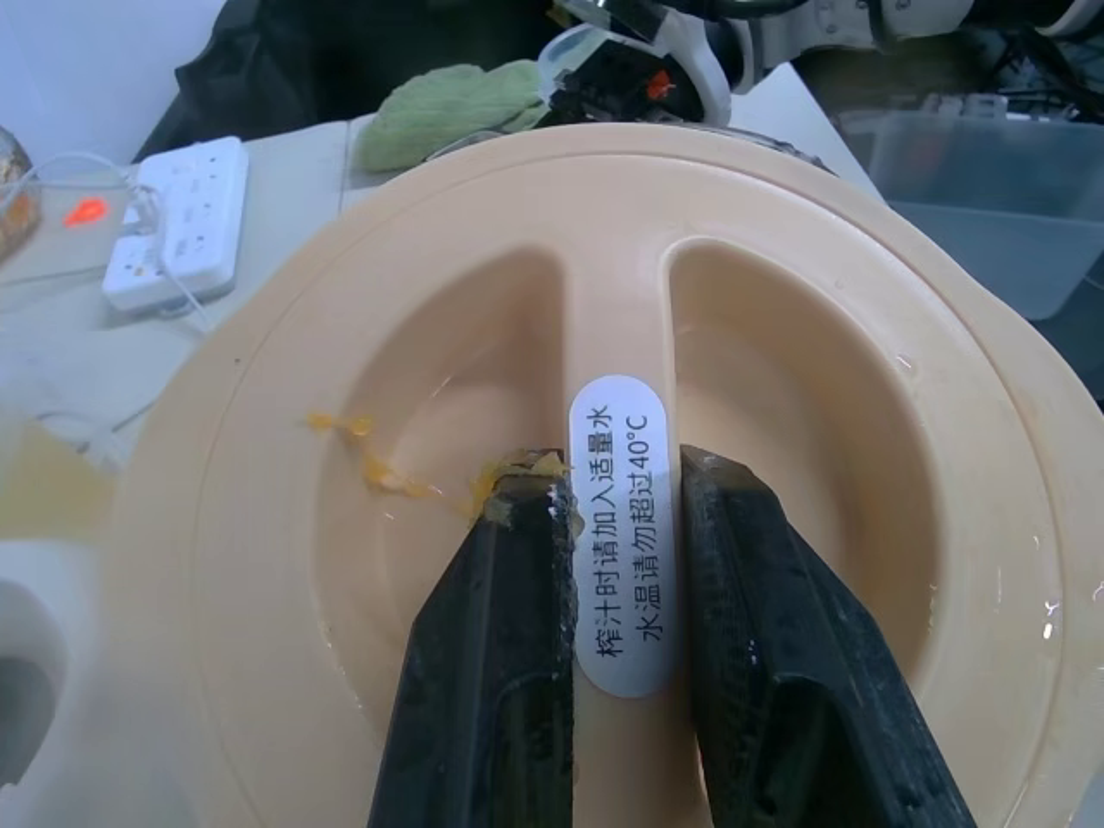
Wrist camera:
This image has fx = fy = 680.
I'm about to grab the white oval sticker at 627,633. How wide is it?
12 mm wide.
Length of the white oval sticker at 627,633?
My estimate is 42 mm.
